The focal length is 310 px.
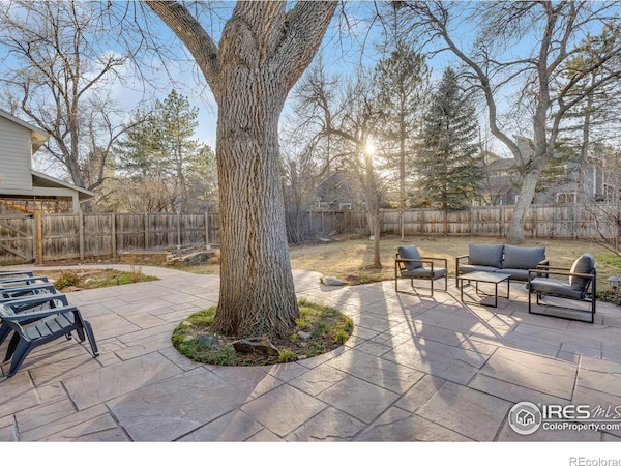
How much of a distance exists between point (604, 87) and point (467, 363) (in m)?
15.5

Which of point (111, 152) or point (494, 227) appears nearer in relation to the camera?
point (494, 227)

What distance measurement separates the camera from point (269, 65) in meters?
3.25

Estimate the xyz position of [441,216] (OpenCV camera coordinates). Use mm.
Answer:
(7065, -867, 16747)

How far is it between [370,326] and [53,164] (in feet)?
65.8

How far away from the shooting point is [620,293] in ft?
15.7

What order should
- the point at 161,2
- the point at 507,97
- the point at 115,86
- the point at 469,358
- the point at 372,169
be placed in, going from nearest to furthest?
1. the point at 469,358
2. the point at 161,2
3. the point at 115,86
4. the point at 372,169
5. the point at 507,97

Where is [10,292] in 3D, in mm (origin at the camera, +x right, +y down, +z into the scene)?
(-3492, 693, 3499)

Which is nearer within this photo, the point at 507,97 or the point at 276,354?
the point at 276,354

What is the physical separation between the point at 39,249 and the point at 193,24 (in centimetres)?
908

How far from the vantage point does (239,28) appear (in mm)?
3105

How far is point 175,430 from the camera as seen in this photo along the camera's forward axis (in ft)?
6.05

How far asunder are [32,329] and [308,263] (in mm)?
7109

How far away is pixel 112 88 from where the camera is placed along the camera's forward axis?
7619 mm

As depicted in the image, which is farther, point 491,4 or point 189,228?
point 189,228

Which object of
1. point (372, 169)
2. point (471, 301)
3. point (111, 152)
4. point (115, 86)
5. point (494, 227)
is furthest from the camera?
point (111, 152)

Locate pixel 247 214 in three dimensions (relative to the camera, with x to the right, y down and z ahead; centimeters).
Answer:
(-67, -19, 325)

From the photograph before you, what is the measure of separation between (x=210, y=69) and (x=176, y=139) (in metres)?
17.7

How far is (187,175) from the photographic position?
2002 cm

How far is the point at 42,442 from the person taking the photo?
1771 mm

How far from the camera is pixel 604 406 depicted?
2097 mm

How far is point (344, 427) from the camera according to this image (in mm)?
1889

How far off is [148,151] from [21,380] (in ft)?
62.1
